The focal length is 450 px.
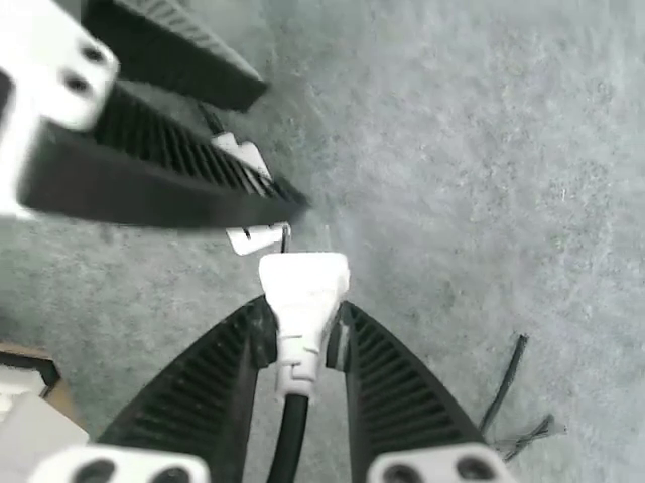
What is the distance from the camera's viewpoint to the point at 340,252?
25.8 cm

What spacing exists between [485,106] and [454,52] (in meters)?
0.034

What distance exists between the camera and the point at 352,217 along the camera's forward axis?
254 millimetres

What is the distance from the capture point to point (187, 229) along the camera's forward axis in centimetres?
10.3

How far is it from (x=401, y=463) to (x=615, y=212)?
0.285m

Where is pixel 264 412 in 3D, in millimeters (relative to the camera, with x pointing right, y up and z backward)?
(-41, -103, -276)

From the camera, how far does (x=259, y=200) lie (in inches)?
4.36

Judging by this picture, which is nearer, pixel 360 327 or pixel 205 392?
pixel 205 392

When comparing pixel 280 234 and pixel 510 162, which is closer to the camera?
pixel 280 234

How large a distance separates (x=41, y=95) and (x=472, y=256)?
0.245 meters

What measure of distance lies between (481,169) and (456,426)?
0.207m

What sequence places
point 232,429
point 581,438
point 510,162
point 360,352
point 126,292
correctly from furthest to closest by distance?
point 581,438 → point 510,162 → point 126,292 → point 360,352 → point 232,429

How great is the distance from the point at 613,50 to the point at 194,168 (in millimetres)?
268

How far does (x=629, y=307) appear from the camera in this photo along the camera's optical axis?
0.318 meters

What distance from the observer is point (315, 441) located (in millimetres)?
290

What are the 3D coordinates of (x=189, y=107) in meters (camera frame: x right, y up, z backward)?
(-0.069, 0.065, -0.220)

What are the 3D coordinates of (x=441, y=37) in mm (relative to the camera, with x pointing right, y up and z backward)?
(57, 107, -238)

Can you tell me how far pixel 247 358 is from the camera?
10.3 cm

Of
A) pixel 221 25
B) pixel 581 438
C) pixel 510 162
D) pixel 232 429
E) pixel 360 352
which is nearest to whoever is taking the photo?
pixel 232 429

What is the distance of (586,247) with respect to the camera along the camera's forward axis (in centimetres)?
29.5

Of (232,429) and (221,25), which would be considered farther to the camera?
(221,25)

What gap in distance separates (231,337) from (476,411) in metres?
0.258

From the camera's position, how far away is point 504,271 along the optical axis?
11.26 inches
